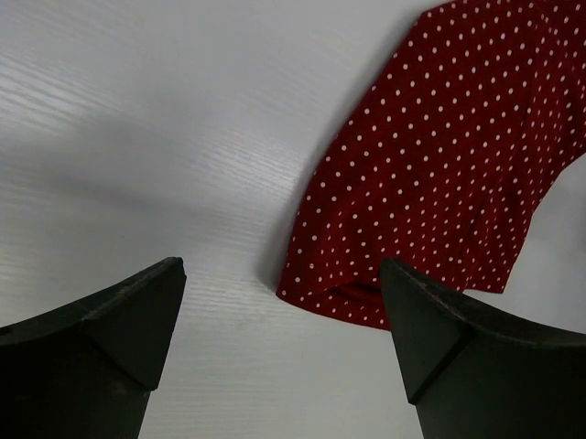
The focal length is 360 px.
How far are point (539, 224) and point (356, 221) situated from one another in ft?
0.912

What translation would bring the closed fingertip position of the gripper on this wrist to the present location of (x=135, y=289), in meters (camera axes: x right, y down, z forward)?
(-0.042, 0.003, -0.044)

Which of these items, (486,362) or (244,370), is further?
(244,370)

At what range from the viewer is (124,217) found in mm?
191

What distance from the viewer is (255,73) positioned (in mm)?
209

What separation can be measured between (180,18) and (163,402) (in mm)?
224

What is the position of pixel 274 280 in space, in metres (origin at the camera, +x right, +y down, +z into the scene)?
(-0.015, 0.038, 0.245)

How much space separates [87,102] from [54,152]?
29 millimetres

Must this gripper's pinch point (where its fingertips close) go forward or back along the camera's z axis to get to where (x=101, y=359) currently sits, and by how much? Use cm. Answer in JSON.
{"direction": "back", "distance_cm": 6.3}

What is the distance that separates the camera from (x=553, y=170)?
1.162ft

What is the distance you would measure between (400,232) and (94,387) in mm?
230

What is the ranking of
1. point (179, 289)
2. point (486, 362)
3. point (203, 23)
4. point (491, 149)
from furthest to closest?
point (491, 149) > point (203, 23) > point (179, 289) > point (486, 362)

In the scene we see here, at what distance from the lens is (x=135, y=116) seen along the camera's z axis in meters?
0.184

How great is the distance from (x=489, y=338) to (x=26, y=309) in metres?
0.205

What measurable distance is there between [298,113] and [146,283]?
154mm

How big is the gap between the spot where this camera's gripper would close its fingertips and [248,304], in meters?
0.100

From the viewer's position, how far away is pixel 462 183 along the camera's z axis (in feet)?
0.959

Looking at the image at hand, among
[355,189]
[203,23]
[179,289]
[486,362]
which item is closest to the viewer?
[486,362]

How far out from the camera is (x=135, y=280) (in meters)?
0.114

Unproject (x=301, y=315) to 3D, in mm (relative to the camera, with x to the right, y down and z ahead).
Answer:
(4, 67, 262)

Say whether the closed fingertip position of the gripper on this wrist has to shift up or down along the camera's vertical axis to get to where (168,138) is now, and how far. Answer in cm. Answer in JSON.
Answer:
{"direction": "up", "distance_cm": 6.3}

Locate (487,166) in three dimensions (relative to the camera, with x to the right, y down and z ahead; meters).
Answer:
(0.161, -0.049, 0.299)

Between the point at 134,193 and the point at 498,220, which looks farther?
the point at 498,220

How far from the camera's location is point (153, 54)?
18.2cm

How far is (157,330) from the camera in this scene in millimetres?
121

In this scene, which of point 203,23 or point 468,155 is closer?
point 203,23

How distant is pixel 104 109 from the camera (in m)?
0.177
